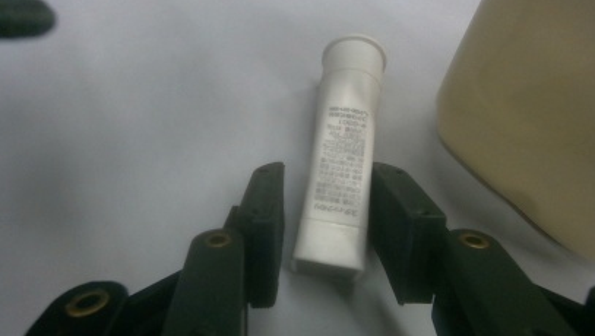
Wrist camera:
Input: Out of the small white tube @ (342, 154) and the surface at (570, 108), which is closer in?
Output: surface at (570, 108)
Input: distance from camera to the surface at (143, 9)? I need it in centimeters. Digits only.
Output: 17.7
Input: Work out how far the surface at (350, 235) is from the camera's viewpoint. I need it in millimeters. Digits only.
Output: 89
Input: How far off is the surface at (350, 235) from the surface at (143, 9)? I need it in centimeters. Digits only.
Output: 17.2
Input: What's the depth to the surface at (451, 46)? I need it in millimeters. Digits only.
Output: 160
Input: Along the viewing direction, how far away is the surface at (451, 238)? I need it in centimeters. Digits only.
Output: 6.6
